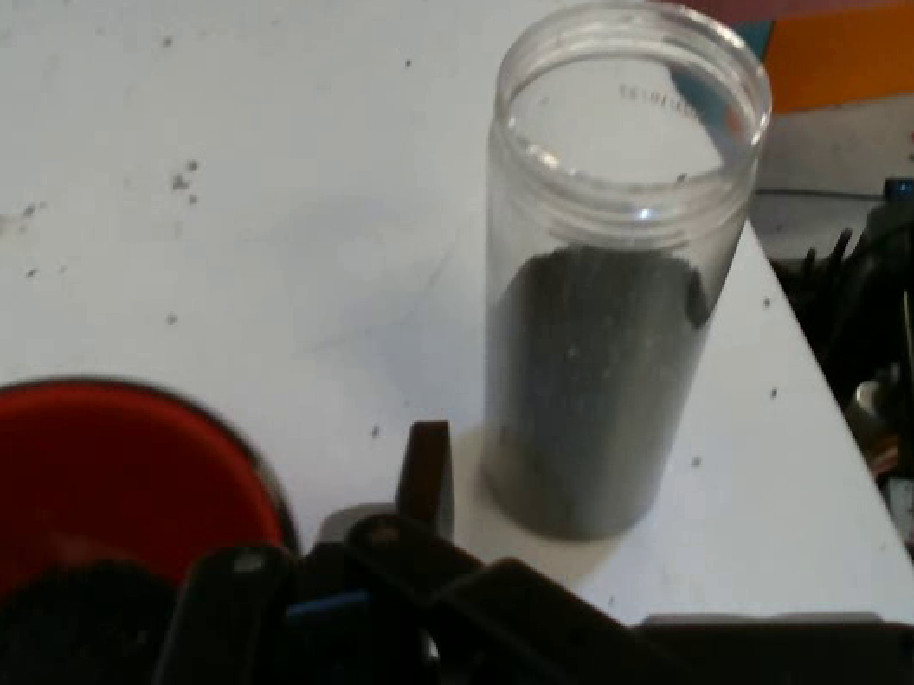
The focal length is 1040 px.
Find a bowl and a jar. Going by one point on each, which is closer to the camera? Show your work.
Bowl: pixel (87, 497), depth ≈ 34.4 cm
Jar: pixel (613, 289), depth ≈ 23.8 cm
Comparison: 23.8 < 34.4
Closer to the camera: jar
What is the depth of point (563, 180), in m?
0.218
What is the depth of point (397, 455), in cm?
37.5
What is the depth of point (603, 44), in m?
0.246
